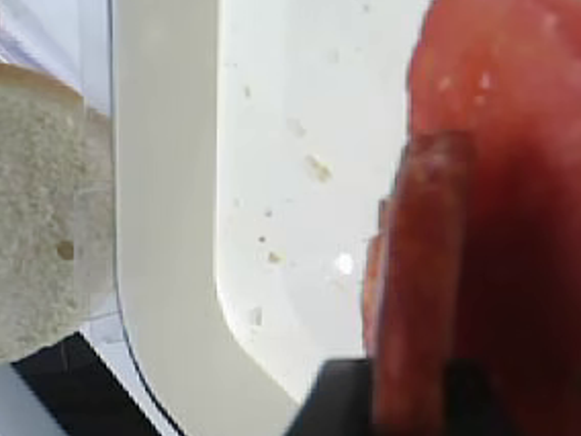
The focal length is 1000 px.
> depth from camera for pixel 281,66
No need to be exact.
Roughly 9 in
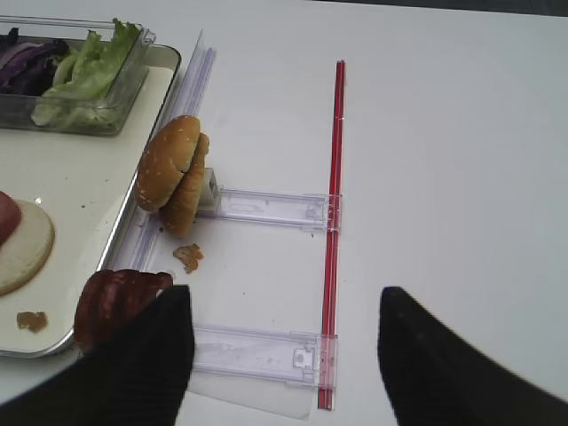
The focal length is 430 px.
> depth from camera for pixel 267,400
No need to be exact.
Roughly 12 in
